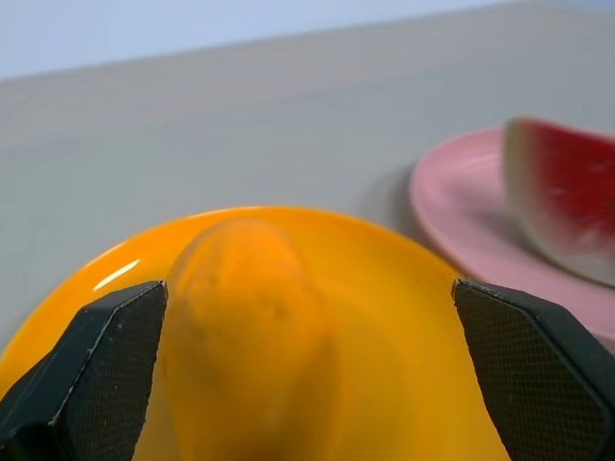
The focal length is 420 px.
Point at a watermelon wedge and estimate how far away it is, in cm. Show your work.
Pixel: (558, 168)
Edge pixels: (558, 126), (558, 265)
Size in the image = 265 − 126 = 139 px
Physical size ≈ 6.9 cm
Depth = focal length × physical size ÷ size in the image = 420 × 6.9 ÷ 139 = 20.8 cm
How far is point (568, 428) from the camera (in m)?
0.06
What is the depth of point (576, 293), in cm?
20.3
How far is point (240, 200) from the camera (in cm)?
27.5
